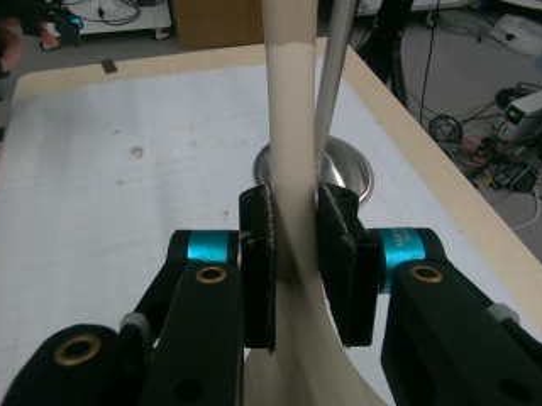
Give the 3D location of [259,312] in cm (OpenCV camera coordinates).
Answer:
(-0.2, 2.3, 7.8)

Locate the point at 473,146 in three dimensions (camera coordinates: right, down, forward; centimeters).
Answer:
(80.5, -22.6, 149.2)

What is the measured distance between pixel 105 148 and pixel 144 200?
0.372ft

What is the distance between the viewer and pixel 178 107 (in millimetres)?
536

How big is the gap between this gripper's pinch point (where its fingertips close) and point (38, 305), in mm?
322

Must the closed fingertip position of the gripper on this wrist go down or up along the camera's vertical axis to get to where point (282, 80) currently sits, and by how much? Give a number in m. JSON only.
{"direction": "up", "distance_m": 0.039}

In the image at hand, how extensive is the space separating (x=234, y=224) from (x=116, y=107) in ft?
0.92

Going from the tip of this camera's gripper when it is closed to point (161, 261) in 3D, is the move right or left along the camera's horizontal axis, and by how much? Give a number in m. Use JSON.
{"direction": "left", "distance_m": 0.115}

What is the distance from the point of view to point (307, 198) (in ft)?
0.35

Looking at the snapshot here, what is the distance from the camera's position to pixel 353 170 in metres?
0.46

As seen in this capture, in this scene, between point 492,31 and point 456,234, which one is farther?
point 492,31

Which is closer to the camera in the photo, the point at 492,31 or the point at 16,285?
the point at 16,285

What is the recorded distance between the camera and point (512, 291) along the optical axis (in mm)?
368

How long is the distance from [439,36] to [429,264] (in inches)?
99.10

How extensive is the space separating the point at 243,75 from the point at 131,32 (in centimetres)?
171.4

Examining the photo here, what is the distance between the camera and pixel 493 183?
4.535ft

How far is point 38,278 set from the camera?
348 millimetres

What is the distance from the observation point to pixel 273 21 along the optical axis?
94 mm

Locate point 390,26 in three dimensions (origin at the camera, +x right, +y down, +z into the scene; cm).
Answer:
(41.5, -61.8, 129.5)

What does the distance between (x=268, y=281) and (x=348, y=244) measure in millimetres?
18

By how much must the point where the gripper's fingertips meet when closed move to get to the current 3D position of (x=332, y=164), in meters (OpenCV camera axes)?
(0.070, -0.053, 0.342)

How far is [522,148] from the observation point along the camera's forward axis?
1.47 metres

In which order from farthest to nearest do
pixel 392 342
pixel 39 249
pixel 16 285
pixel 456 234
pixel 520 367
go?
pixel 456 234 > pixel 39 249 > pixel 16 285 > pixel 392 342 > pixel 520 367

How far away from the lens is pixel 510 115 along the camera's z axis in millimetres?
1487

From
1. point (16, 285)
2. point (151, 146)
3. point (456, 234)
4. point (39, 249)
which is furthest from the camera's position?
point (151, 146)

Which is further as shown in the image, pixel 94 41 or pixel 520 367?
pixel 94 41

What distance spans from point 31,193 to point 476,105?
186.7cm
